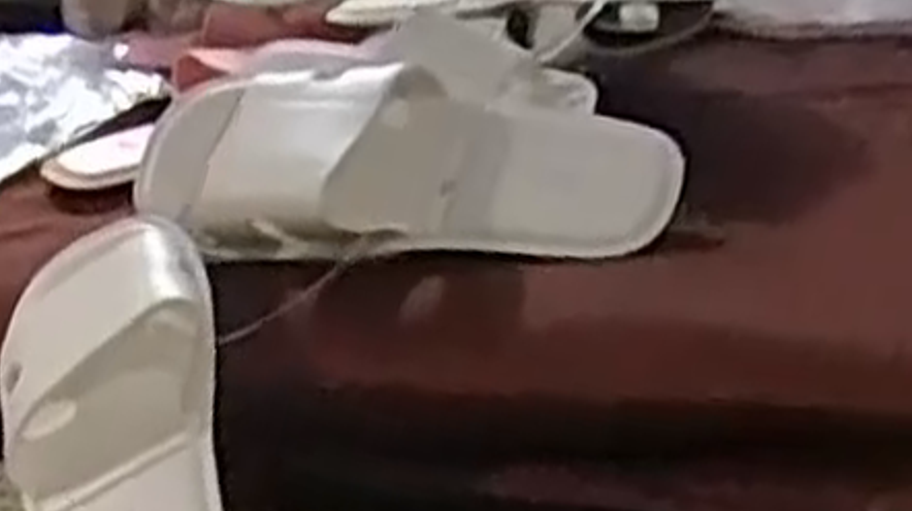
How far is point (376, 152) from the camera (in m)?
0.77
